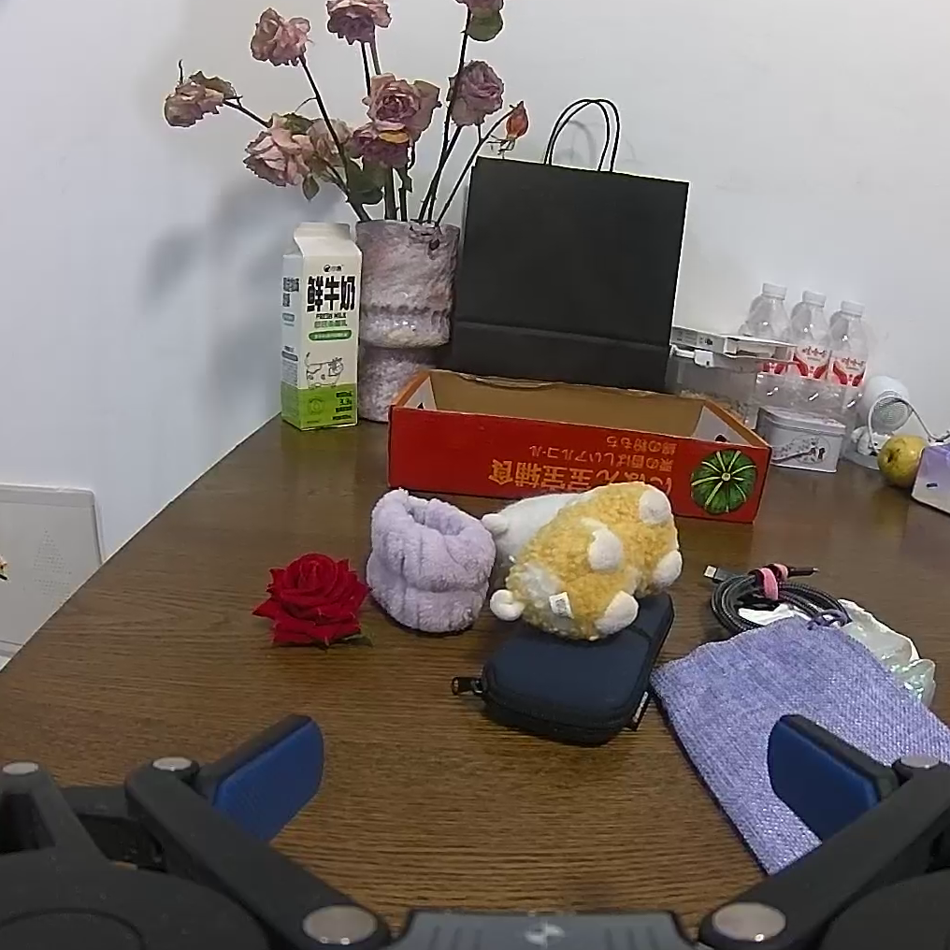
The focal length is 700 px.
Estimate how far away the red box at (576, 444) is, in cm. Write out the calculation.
True size: about 32.1 cm
Edge pixels: (389, 426), (767, 463)
Size in the image = sqrt((767 - 389)^2 + (463 - 426)^2) = 380 px
Distance = focal length * true size / size in the image = 700 * 32.1 / 380 = 59.1 cm
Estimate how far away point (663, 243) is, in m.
0.740
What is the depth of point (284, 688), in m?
0.310
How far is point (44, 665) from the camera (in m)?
0.288
